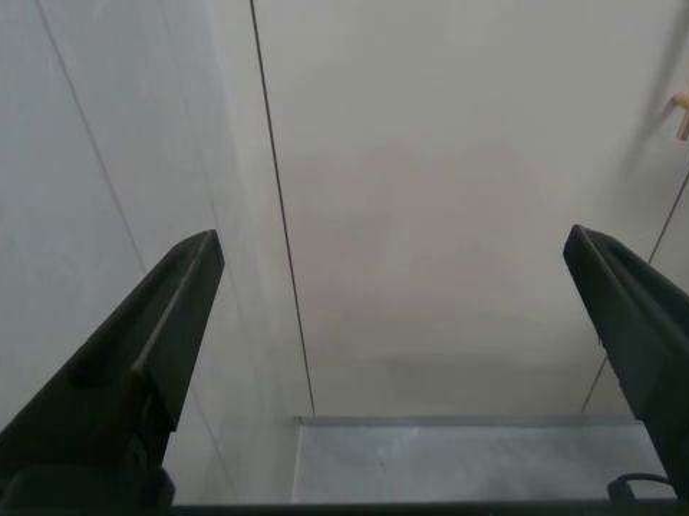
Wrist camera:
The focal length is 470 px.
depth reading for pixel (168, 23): 274 mm.
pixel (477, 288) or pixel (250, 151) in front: Pixel (250, 151).
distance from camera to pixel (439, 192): 433 mm.
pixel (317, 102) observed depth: 381 mm.
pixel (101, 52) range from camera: 197 mm.
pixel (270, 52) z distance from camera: 356 mm.
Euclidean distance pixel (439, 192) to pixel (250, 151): 175 mm.
